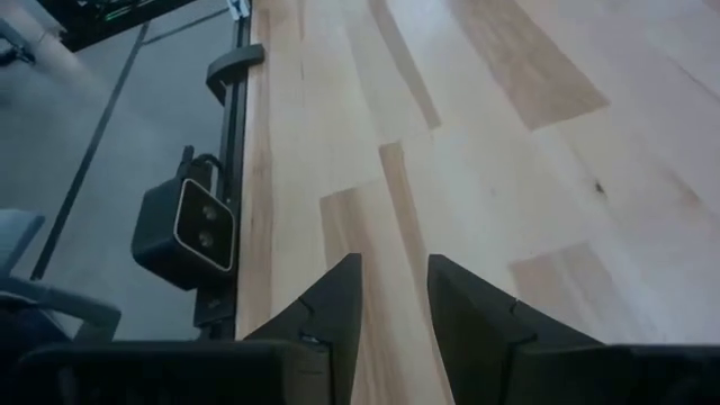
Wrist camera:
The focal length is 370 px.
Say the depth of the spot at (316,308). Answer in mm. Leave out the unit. 70
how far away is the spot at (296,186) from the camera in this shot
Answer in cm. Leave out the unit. 24.0
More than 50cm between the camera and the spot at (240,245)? no
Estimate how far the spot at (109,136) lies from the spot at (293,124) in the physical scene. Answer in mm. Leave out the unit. 2265
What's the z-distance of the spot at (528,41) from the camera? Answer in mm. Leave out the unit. 254
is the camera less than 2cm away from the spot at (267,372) no
